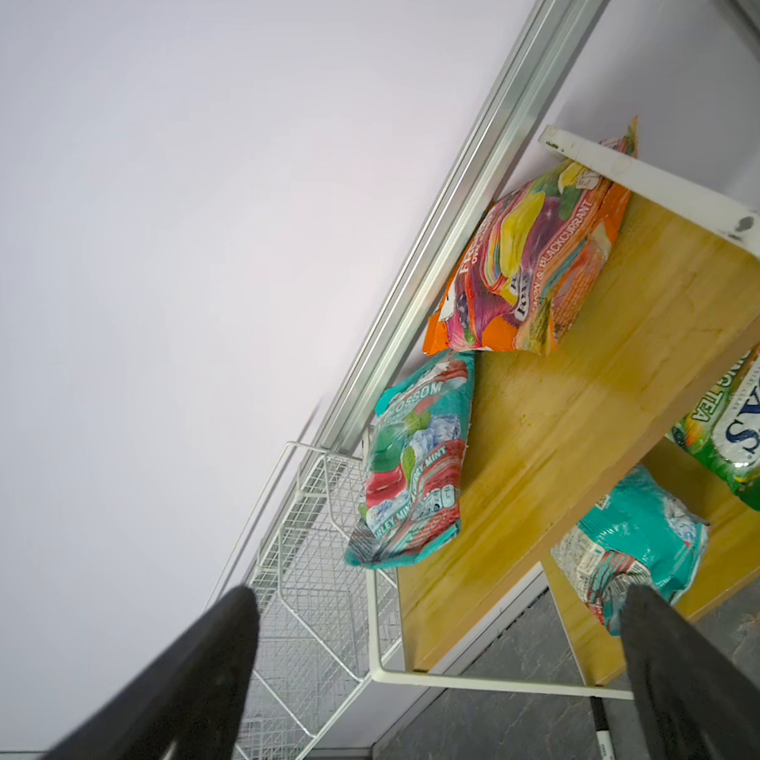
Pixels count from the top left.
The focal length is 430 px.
(1) Turn the image a quarter turn anticlockwise: which of the pink-orange packet at pixel (536,263) or the teal packet at pixel (417,461) is then nearer the right-hand edge?
Solution: the teal packet
(2) To drag the pink-orange packet at pixel (536,263) away from the teal packet at pixel (417,461), should I pull it rightward in the picture?
Solution: yes
(3) If a vertical line swept across the image from left to right, which would it hit last: the teal packet at pixel (417,461) or the pink-orange packet at pixel (536,263)?
Solution: the pink-orange packet
